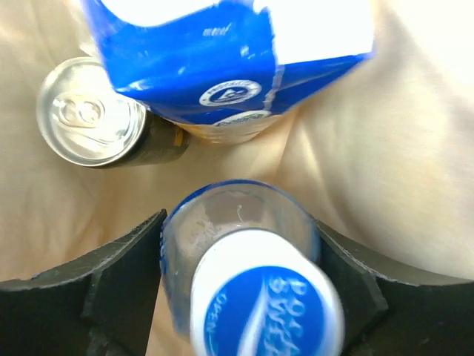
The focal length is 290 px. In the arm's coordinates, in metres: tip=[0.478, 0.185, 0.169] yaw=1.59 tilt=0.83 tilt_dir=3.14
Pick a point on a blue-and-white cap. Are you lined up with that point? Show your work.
Blue-and-white cap: at (259, 297)
Going straight down, the gripper lands at: (231, 219)
Offset right in the image ≈ 0.006 m
Offset up in the image ≈ -0.004 m
Image right, in the arm's axes = (cos(yaw), sin(yaw)) = (cos(1.59), sin(1.59)) = (-0.019, 1.000)
Image up, in the arm's axes = (-sin(yaw), cos(yaw)) = (-1.000, -0.019)
Move = offset right × image right + offset up × image up = 0.006 × (-0.019, 1.000) + (-0.004) × (-1.000, -0.019) = (0.004, 0.006) m
Target = tip + move = (0.478, 0.185) + (0.004, 0.006) = (0.482, 0.191) m
Distance to move = √(0.004² + 0.006²) = 0.007 m
Lined up (within 0.02 m)? 0.007 < 0.02, so yes
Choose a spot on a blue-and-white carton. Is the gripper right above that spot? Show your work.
Blue-and-white carton: at (230, 60)
Going straight down, the gripper lands at: (231, 219)
Offset right in the image ≈ -0.001 m
Offset up in the image ≈ 0.050 m
Image right, in the arm's axes = (cos(yaw), sin(yaw)) = (cos(1.59), sin(1.59)) = (-0.019, 1.000)
Image up, in the arm's axes = (-sin(yaw), cos(yaw)) = (-1.000, -0.019)
Move = offset right × image right + offset up × image up = -0.001 × (-0.019, 1.000) + 0.050 × (-1.000, -0.019) = (-0.050, -0.002) m
Target = tip + move = (0.478, 0.185) + (-0.050, -0.002) = (0.428, 0.183) m
Distance to move = √((-0.050)² + (-0.002)²) = 0.050 m
Lined up (within 0.02 m)? 0.050 ≥ 0.02, so no
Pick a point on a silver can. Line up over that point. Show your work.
Silver can: at (91, 121)
Going straight down, the gripper lands at: (231, 219)
Offset right in the image ≈ -0.070 m
Offset up in the image ≈ 0.050 m
Image right, in the arm's axes = (cos(yaw), sin(yaw)) = (cos(1.59), sin(1.59)) = (-0.019, 1.000)
Image up, in the arm's axes = (-sin(yaw), cos(yaw)) = (-1.000, -0.019)
Move = offset right × image right + offset up × image up = -0.070 × (-0.019, 1.000) + 0.050 × (-1.000, -0.019) = (-0.049, -0.071) m
Target = tip + move = (0.478, 0.185) + (-0.049, -0.071) = (0.429, 0.114) m
Distance to move = √((-0.049)² + (-0.071)²) = 0.086 m
Lined up to begin with (within 0.02 m)? 0.086 ≥ 0.02, so no
